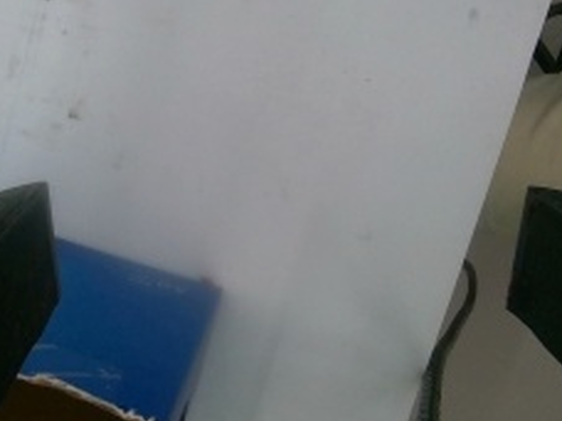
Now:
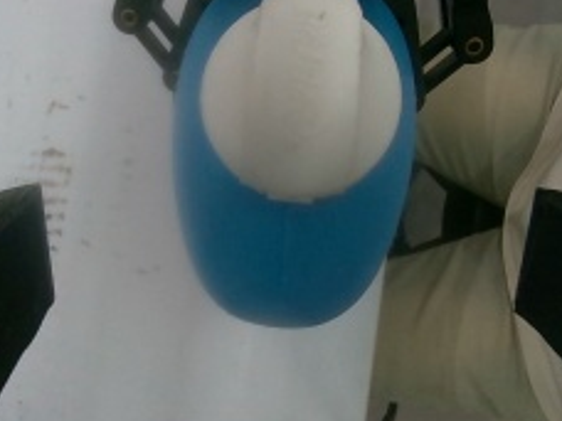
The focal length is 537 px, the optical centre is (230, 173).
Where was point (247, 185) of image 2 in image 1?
moved
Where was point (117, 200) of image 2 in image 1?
out of view
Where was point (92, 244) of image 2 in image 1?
out of view
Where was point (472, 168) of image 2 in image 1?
out of view
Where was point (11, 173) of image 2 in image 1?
out of view
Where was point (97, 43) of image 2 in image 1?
out of view
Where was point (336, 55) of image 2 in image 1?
out of view
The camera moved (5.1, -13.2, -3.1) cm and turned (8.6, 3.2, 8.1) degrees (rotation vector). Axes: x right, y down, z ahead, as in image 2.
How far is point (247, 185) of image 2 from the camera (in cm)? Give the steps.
Same point in image 1: it moved, so can't triangulate
Estimated depth ~ 9.9 cm
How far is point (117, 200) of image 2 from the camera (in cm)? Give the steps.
Same point in image 1: out of view, so can't triangulate
Estimated depth ~ 37.3 cm
